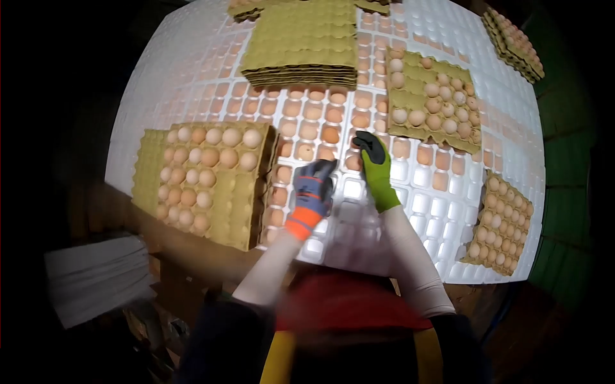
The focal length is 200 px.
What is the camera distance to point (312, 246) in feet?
1.764

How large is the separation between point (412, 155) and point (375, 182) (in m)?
0.158

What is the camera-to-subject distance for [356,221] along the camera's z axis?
0.486 metres

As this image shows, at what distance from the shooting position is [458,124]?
37.3cm

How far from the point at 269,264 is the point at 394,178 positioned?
1.156ft

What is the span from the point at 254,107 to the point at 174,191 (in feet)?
1.082

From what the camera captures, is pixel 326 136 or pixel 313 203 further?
pixel 326 136

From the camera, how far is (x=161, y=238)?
1.525 metres

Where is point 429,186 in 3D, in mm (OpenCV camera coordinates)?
(328, -15, 433)

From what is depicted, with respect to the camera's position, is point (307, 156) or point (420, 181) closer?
point (420, 181)

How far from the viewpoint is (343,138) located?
18.32 inches

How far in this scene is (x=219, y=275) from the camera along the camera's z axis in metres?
1.189

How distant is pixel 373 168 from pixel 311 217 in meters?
0.162

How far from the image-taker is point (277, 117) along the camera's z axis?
0.499m

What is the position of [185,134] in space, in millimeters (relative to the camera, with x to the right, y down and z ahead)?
(-285, -140, 401)

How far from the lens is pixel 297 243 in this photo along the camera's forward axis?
0.382m

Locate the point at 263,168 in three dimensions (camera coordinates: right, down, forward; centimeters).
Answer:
(-8.9, -5.2, 43.3)

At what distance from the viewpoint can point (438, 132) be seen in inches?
15.35

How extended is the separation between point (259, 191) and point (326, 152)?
20.4cm

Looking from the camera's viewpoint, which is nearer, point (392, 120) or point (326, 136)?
point (392, 120)

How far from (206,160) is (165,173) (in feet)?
0.470
